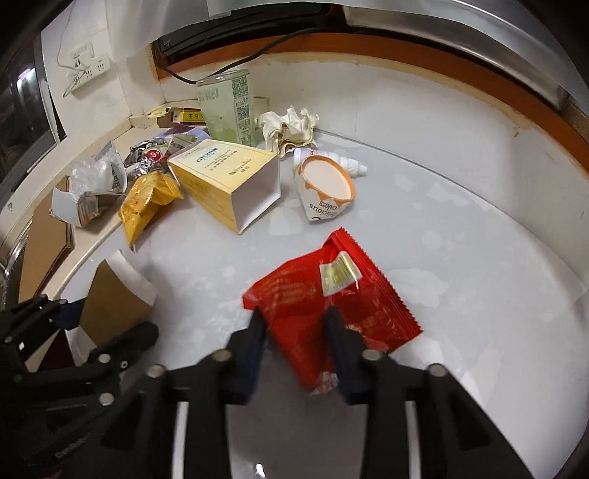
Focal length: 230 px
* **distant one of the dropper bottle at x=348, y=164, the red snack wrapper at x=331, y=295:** the dropper bottle
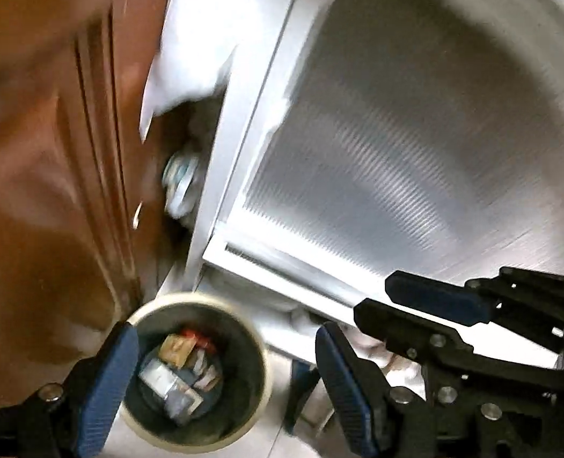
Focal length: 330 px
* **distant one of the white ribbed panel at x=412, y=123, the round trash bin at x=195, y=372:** the round trash bin
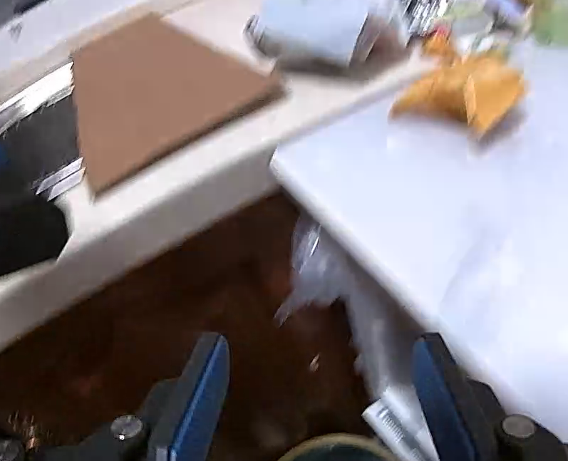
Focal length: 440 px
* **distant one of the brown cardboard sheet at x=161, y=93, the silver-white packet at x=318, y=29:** the brown cardboard sheet
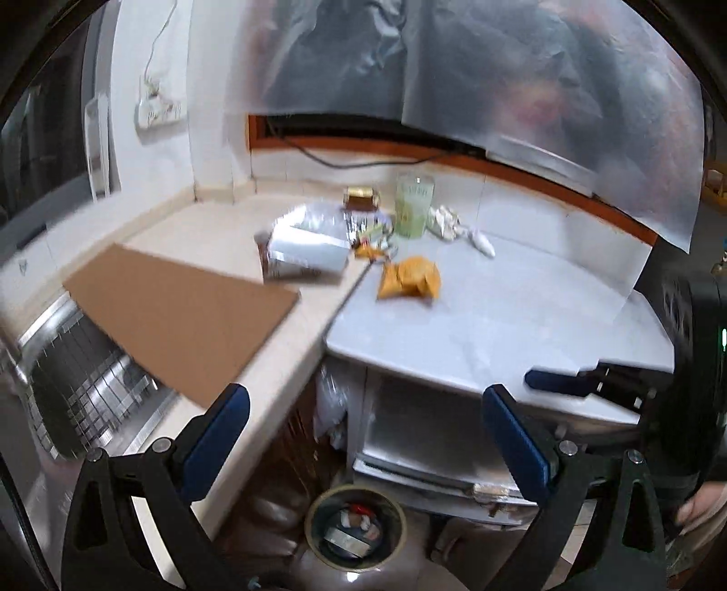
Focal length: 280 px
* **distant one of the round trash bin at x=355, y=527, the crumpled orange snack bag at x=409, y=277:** the round trash bin
